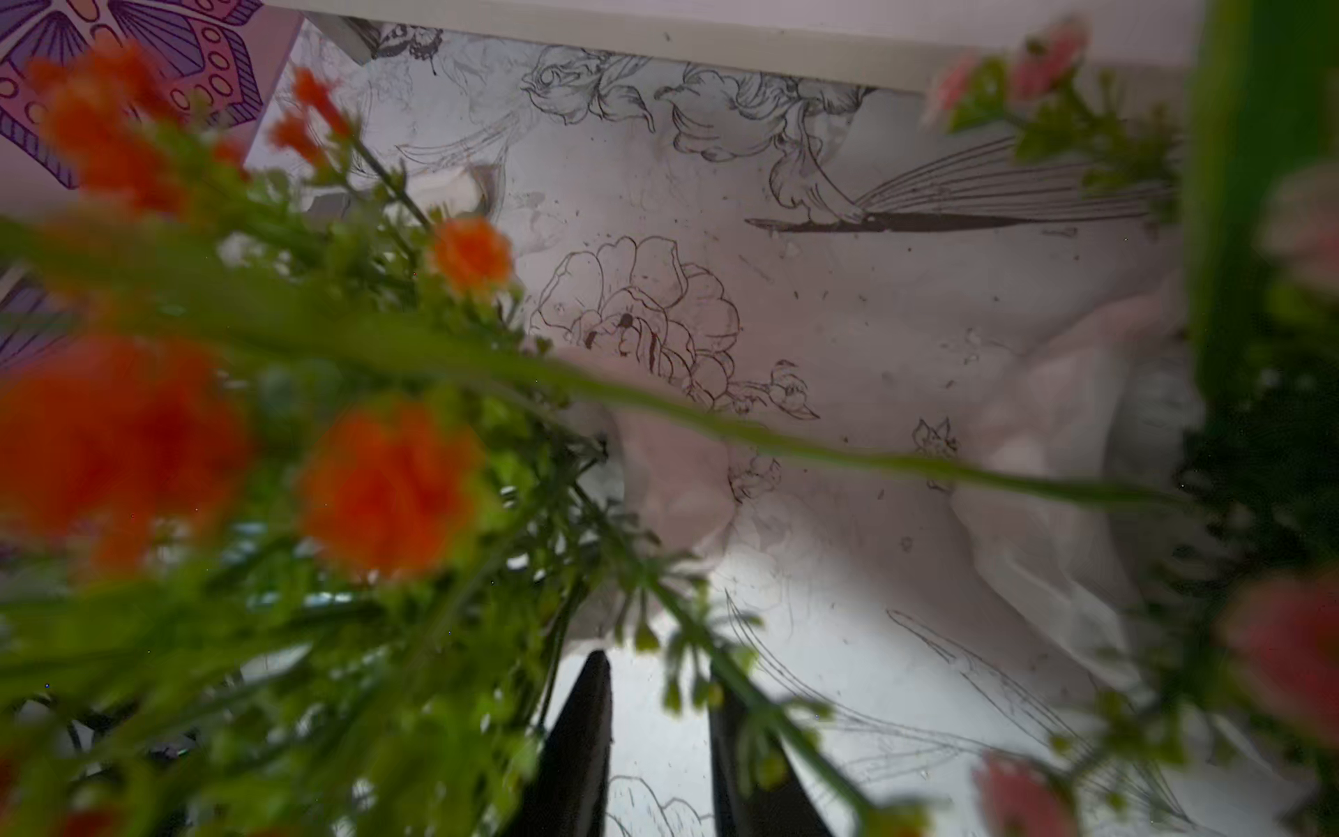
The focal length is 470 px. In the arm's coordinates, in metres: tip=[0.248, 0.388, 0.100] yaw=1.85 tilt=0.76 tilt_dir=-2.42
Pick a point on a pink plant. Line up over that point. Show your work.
Pink plant: pixel (1034, 803)
Spot straight below the gripper: (749, 606)
Error right in the image ≈ 0.082 m
Error up in the image ≈ -0.047 m
Image right, in the arm's axes = (cos(yaw), sin(yaw)) = (cos(1.85), sin(1.85)) = (-0.276, 0.961)
Image up, in the arm's axes = (-sin(yaw), cos(yaw)) = (-0.961, -0.276)
Move = error right * image right + error up * image up = 0.082 * (-0.276, 0.961) + (-0.047) * (-0.961, -0.276) = (0.023, 0.092) m
New position = tip + move = (0.248, 0.388) + (0.023, 0.092) = (0.271, 0.480) m
Length of the move = sqrt(0.023^2 + 0.092^2) = 0.095 m
Already lined up (within 0.02 m)? 0.095 >= 0.02, so no
